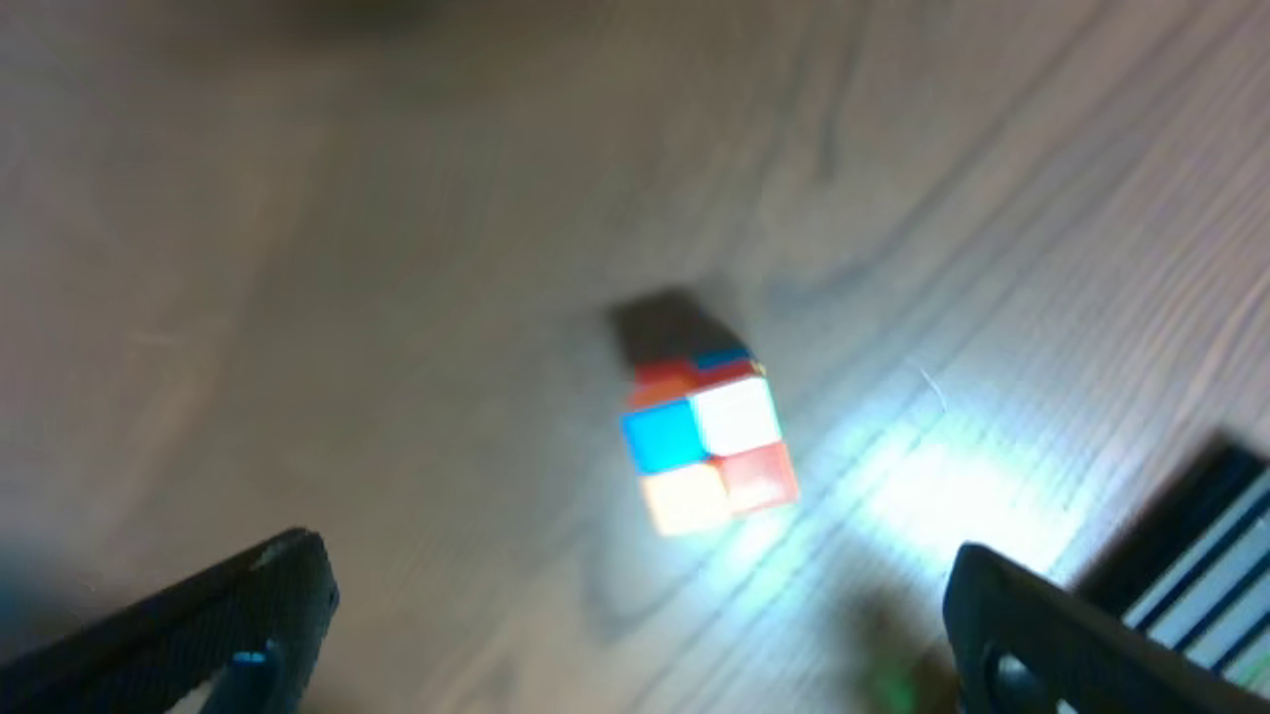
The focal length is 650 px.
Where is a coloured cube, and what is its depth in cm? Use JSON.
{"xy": [699, 423], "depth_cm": 22.6}
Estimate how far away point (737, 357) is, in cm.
26.7
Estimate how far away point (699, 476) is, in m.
0.231
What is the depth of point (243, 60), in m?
0.251
